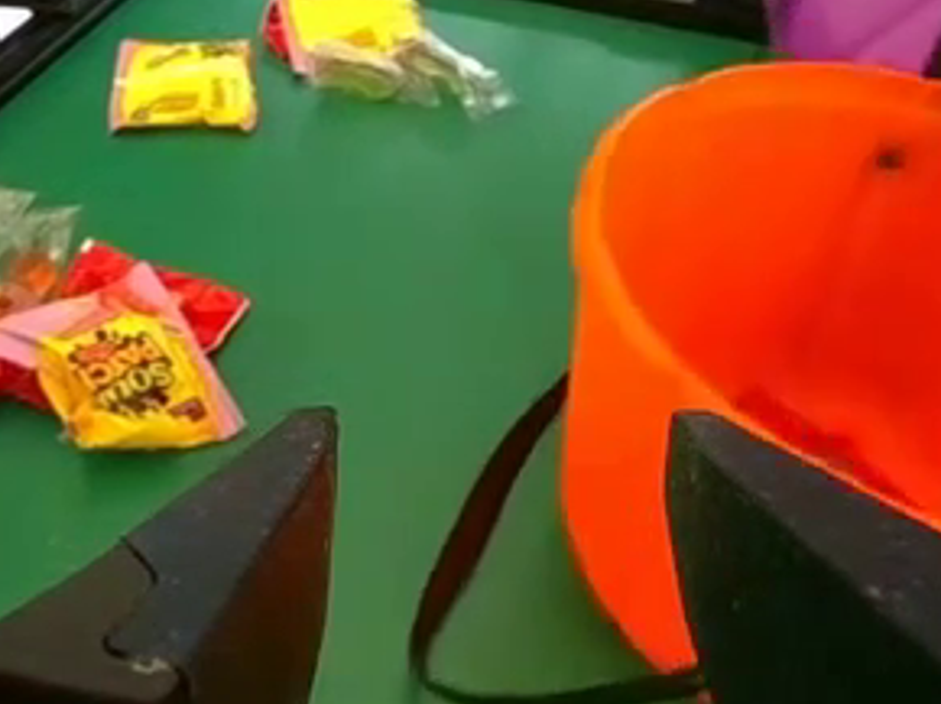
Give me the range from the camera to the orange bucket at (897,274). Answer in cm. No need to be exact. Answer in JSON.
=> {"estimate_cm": 36}
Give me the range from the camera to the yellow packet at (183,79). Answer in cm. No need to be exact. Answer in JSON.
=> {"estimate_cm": 54}
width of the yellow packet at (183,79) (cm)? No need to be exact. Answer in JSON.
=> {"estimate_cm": 7}
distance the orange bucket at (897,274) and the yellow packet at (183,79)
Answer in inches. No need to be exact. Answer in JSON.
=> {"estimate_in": 14}
